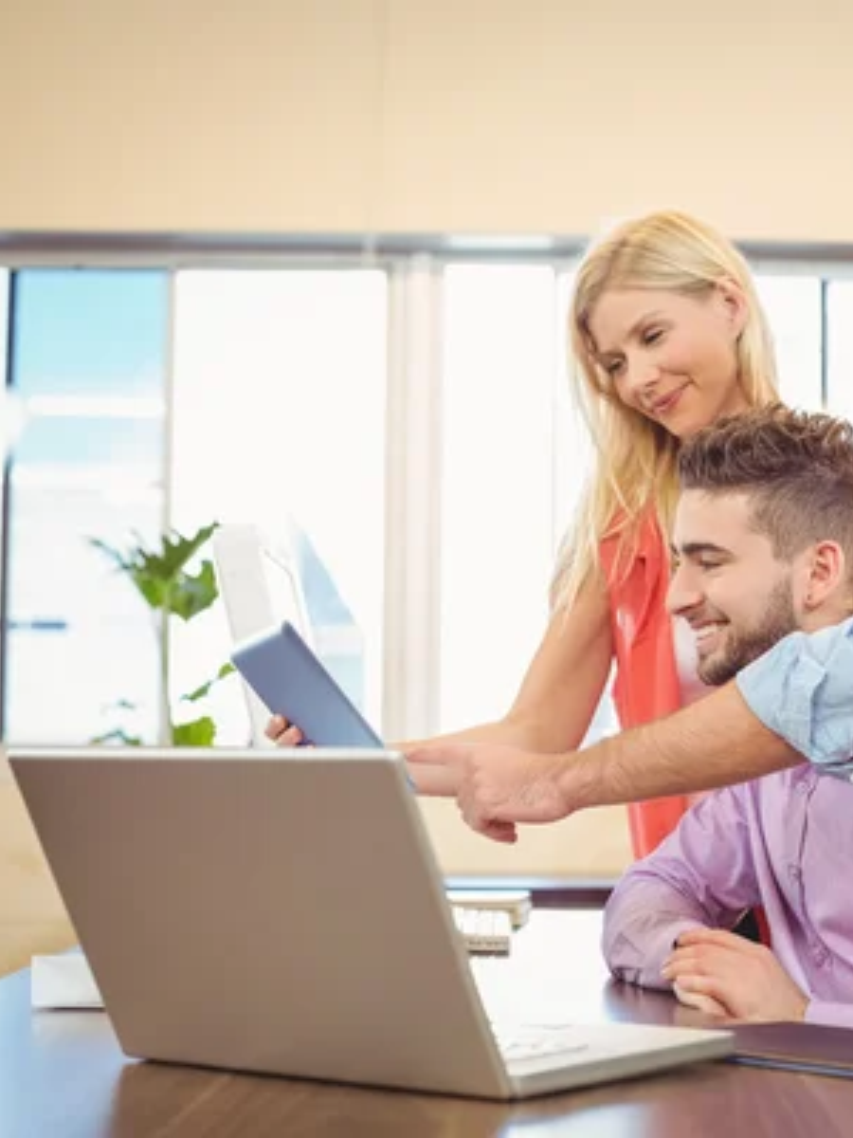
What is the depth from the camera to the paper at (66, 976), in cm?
157.6
